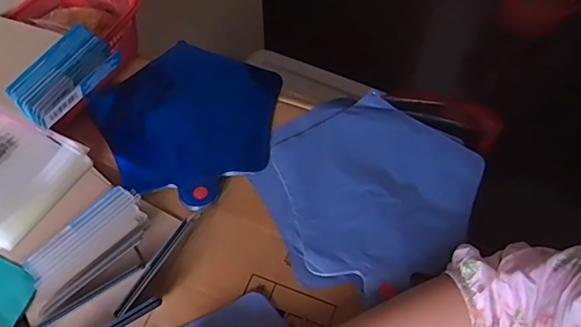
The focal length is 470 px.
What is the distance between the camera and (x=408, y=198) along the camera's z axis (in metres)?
0.54

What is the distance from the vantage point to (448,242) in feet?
1.67

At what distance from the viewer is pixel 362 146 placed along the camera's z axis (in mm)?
573

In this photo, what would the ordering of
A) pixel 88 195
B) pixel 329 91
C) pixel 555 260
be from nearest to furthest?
1. pixel 555 260
2. pixel 88 195
3. pixel 329 91

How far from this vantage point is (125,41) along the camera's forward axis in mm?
615

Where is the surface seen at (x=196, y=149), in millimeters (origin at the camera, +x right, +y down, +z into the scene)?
(-114, -17, 570)

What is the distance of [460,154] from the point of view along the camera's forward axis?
575mm

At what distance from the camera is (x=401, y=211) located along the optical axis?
0.53 metres

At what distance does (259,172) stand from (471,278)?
0.25 meters

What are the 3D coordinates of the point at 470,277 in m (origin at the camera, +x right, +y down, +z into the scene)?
(0.164, 0.104, 0.428)

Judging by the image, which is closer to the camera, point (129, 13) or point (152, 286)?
point (152, 286)

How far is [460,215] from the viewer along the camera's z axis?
527mm

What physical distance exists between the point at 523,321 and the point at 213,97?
43.8cm

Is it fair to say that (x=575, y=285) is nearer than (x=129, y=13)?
Yes

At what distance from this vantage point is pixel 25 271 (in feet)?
1.52

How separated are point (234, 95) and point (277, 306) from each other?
29.1 centimetres

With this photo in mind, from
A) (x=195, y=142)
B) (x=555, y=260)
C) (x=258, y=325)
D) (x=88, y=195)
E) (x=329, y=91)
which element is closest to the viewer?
(x=555, y=260)

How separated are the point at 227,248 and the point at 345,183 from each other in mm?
155

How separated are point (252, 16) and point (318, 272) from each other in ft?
3.92

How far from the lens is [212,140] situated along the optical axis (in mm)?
577

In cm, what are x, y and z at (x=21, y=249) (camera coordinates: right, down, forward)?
(-27.7, 8.9, 48.5)

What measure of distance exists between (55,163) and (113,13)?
0.26 m

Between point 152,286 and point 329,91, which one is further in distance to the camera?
point 329,91
